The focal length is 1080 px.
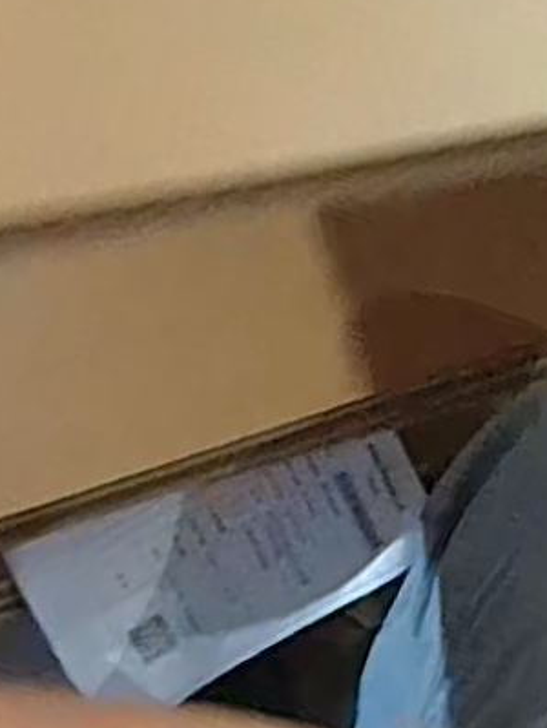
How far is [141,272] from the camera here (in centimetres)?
57.4

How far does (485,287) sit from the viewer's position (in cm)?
82.8

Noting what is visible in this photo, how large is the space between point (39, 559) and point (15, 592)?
22 millimetres

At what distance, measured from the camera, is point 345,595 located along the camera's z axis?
0.581m

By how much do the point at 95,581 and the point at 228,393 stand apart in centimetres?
12.9

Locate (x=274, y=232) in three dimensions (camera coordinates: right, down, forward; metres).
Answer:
(0.000, -0.072, 0.587)

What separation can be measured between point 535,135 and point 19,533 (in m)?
0.361

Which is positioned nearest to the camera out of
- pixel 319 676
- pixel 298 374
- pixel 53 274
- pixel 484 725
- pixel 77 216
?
pixel 77 216

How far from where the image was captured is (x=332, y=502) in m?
0.579

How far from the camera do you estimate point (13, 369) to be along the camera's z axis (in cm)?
56.3

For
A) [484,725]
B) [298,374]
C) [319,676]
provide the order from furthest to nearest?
1. [319,676]
2. [298,374]
3. [484,725]

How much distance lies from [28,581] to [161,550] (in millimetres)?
67

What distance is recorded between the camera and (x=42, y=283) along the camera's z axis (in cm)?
55.1

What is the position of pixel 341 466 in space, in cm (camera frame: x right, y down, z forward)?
(3.6, 5.4, 58.0)

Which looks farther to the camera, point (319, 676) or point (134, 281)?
point (319, 676)

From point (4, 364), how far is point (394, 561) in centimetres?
22.8

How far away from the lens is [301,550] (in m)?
0.578

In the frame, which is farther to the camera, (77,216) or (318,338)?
(318,338)

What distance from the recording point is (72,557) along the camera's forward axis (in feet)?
1.778

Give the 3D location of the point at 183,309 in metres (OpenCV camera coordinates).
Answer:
(-0.050, -0.030, 0.591)

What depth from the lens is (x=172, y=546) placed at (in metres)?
0.554

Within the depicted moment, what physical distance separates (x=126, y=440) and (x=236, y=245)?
0.409 feet

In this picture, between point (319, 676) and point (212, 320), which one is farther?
point (319, 676)
